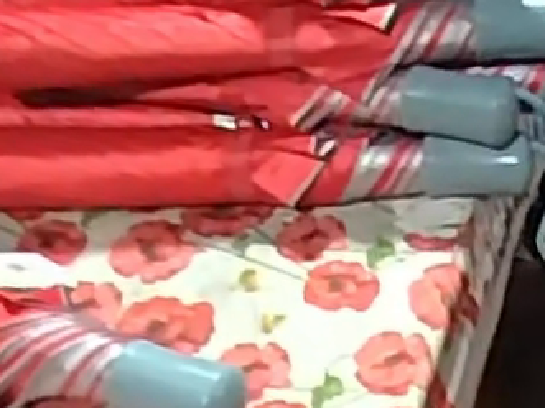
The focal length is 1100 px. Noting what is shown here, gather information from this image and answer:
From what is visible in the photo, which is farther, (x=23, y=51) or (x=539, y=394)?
(x=539, y=394)

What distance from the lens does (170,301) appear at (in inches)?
23.05

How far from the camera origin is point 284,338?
556 mm

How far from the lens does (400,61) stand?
58.2 cm

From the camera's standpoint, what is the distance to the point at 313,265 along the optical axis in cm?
59.0

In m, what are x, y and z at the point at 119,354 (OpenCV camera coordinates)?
(-0.071, 0.070, 0.518)

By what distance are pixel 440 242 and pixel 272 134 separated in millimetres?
110

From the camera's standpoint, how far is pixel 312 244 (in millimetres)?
604

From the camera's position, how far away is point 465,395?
563 mm

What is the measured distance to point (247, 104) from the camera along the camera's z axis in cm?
62.1

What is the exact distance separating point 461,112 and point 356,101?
5.8cm

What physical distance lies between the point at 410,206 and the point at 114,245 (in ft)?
0.55

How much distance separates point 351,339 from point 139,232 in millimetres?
147

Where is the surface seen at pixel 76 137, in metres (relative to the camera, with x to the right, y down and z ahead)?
(-0.113, -0.039, 0.643)

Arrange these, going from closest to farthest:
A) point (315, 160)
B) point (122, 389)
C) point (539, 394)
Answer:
point (122, 389)
point (315, 160)
point (539, 394)

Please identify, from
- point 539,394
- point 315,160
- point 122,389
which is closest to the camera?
point 122,389

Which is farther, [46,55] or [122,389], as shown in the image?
[46,55]

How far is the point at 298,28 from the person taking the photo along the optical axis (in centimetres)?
59.2

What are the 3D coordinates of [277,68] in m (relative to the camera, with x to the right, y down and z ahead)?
(0.003, -0.075, 0.602)

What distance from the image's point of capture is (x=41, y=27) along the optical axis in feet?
2.02

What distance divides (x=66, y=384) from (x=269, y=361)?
98 millimetres

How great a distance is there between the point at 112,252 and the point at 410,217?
0.17 m
